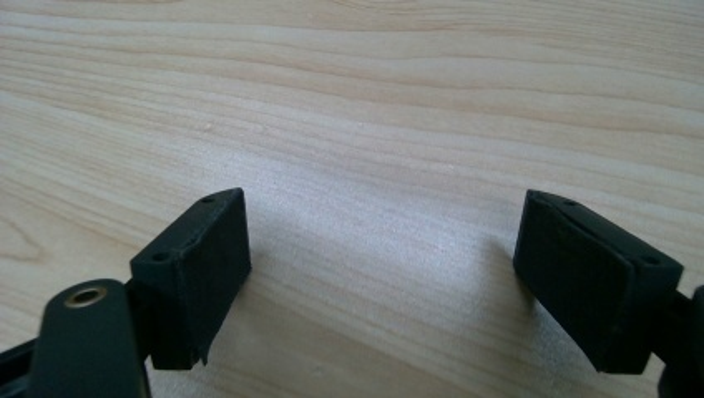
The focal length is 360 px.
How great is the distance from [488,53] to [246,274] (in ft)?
0.402

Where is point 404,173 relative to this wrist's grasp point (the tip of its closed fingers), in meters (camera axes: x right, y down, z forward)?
(0.008, -0.015, 0.004)

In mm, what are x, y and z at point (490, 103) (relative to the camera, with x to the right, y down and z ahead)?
(50, -35, 131)

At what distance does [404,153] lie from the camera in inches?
4.73

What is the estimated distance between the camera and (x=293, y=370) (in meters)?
0.090

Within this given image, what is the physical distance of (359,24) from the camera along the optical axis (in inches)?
5.92

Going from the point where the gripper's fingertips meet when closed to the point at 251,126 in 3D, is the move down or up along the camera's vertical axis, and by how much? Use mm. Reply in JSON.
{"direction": "up", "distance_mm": 31}

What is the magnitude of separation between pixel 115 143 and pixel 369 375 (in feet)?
0.362

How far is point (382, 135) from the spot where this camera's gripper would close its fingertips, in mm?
31

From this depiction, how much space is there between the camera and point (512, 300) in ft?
0.320

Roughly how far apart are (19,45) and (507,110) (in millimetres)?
192

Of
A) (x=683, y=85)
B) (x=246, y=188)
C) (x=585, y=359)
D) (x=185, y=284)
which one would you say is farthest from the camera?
(x=683, y=85)

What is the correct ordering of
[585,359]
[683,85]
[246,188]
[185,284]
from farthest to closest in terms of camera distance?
[683,85] > [246,188] > [585,359] > [185,284]

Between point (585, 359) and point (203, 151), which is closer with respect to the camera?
point (585, 359)

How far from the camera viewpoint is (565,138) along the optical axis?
0.123 metres

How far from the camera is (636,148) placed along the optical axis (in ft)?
0.399

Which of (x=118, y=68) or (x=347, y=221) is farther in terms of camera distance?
(x=118, y=68)

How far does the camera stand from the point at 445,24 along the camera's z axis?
0.495ft

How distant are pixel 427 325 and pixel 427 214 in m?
0.032

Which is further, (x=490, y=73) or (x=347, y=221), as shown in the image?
(x=490, y=73)

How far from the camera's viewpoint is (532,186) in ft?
0.376

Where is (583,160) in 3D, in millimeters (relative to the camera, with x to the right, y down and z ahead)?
(77, -13, 119)

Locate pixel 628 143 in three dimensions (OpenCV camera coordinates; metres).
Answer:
(0.095, -0.019, 0.123)

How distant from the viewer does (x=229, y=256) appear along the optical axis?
0.078 meters

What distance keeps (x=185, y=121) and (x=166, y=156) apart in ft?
0.049

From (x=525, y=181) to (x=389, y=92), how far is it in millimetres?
57

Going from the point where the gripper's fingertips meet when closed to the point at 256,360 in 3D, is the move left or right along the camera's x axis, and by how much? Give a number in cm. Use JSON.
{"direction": "left", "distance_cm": 3.3}
